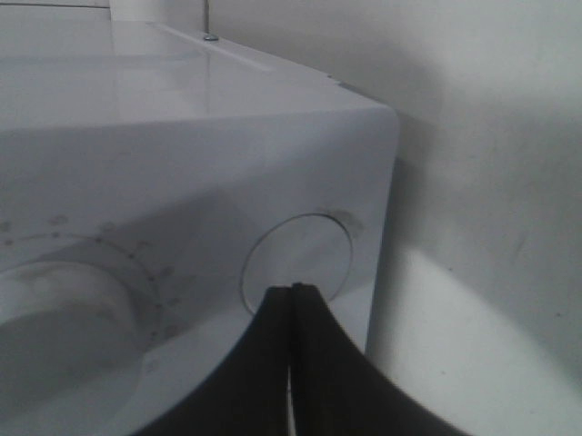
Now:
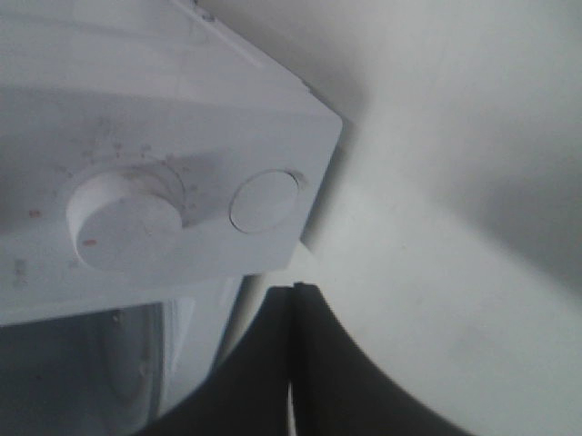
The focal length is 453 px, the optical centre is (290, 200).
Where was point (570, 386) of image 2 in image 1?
out of view
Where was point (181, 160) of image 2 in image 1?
[130, 229]
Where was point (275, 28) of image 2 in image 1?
[291, 30]
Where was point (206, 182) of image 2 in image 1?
[188, 256]
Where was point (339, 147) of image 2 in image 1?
[405, 162]
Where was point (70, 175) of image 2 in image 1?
out of view
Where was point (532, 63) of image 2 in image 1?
out of view
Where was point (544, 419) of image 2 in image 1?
out of view
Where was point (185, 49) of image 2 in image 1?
[156, 69]
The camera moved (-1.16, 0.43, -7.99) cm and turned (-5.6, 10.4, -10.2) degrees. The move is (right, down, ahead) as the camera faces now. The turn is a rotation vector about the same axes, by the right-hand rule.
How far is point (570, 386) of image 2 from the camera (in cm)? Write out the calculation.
Same point in image 1: out of view, so can't triangulate
Depth by eye ≈ 14.3 cm
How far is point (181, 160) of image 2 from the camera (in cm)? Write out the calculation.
Same point in image 1: (130, 229)
Lens distortion: small
With the camera's turn undone = (130, 229) rotated by (5.6, -10.4, 10.2) degrees = (31, 146)
Disparity in x = 31 - 181 = -150 px
Pixels from centre = 31 - 290 = -259 px
Depth = (focal length × move right - pixels from centre × move ahead) / disparity = (453 × (-1.16) - (-259) × (-7.99)) / (-150) = (-525.48 - 2069.41) / (-150) = -2594.89 / (-150) = 17.3 cm
